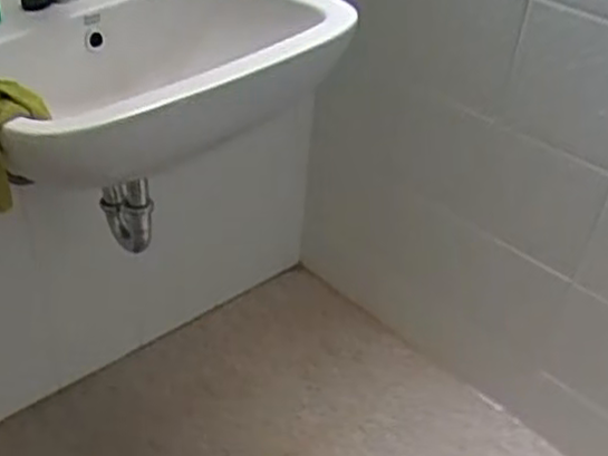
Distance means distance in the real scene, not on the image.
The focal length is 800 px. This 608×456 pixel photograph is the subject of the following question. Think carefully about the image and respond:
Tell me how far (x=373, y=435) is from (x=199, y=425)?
32.4cm

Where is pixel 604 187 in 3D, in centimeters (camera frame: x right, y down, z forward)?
(42.9, -5.2, 128.2)

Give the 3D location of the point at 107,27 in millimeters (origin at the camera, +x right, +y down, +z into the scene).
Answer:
(-259, -263, 1060)

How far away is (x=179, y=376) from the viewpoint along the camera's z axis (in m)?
1.578

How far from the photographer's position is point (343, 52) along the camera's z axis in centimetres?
103.7

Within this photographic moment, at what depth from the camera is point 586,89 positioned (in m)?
1.252

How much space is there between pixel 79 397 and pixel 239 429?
1.060 feet

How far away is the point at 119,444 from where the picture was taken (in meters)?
1.432

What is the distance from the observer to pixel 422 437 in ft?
4.951

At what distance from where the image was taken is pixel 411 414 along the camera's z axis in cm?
154.9

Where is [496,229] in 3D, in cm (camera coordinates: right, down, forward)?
(31.7, 0.7, 143.8)

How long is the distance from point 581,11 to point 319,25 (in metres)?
0.409

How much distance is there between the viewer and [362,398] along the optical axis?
61.89 inches

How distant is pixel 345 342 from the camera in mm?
1690

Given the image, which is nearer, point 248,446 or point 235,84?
point 235,84

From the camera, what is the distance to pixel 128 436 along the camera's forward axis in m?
1.438

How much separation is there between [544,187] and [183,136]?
25.00 inches

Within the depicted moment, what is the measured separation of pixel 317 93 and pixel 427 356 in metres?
0.735

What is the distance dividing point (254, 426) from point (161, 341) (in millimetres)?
272
